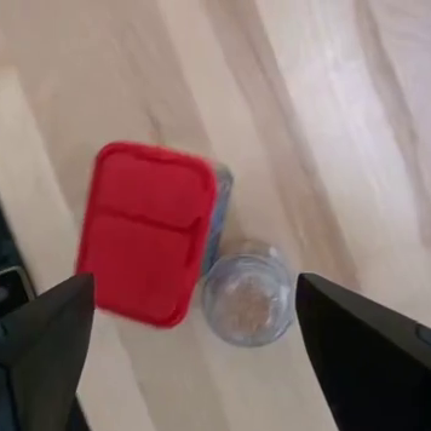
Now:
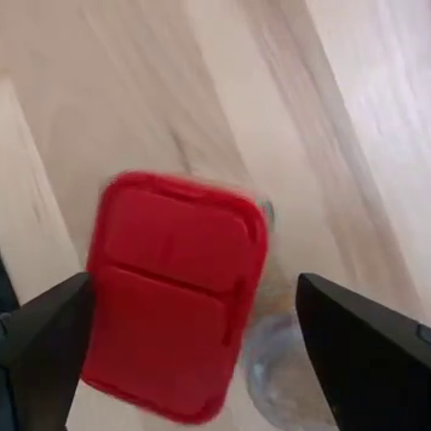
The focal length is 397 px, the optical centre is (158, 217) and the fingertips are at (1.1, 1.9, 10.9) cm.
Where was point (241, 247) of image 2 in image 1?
[198, 195]
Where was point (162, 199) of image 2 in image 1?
[140, 162]
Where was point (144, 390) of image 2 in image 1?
[125, 303]
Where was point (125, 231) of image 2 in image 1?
[113, 186]
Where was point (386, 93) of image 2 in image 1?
[320, 82]
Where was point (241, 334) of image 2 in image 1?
[199, 259]
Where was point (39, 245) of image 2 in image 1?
[41, 211]
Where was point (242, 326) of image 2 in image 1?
[200, 253]
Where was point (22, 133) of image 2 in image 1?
[26, 117]
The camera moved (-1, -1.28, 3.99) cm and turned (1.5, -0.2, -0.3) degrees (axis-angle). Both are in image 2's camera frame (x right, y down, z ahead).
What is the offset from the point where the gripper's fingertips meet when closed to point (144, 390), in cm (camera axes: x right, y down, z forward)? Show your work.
In image 1: (125, 303)
Lens distortion: small
Corrected for the turn = (125, 303) rotated by (-1.5, 0.2, 0.3) degrees = (126, 314)
Shift in y = 314 - 390 = -76 px
Pixels from centre = 314 - 217 = 97 px
Depth = (focal length × move down - pixels from centre × move ahead) / shift = (397 × (-1.28) - 97 × 3.99) / (-76) = (-508.16 - 387.03) / (-76) = -895.19 / (-76) = 11.8 cm
Right of the camera = (x - centre x) × depth / focal length = (144 - 158) × 11.8 / 397 = -0.4 cm
Down from the camera = (y - centre y) × depth / focal length = (390 - 217) × 11.8 / 397 = 5.1 cm
Offset = (right, down, depth) - fingertips = (-0.4, 5.1, 11.8) - (1.1, 1.9, 10.9) = (-1.5, 3.2, 0.9) cm
Between the fingers? no
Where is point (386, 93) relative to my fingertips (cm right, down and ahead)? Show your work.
In image 1: (320, 82)
Lens distortion: small
Corrected for the turn = (320, 82) rotated by (-1.5, 0.2, 0.3) degrees = (321, 94)
Shift in x = 321 - 386 = -65 px
Pixels from centre = 321 - 158 = 163 px
Depth = (focal length × move right - pixels from centre × move ahead) / shift = (397 × (-1) - 163 × 3.99) / (-65) = (-397 - 650.37) / (-65) = -1047.37 / (-65) = 16.1 cm
Right of the camera = (x - centre x) × depth / focal length = (386 - 158) × 16.1 / 397 = 9.2 cm
Down from the camera = (y - centre y) × depth / focal length = (93 - 217) × 16.1 / 397 = -5.0 cm
Offset = (right, down, depth) - fingertips = (9.2, -5.0, 16.1) - (1.1, 1.9, 10.9) = (8.1, -6.9, 5.2) cm
Between the fingers? no
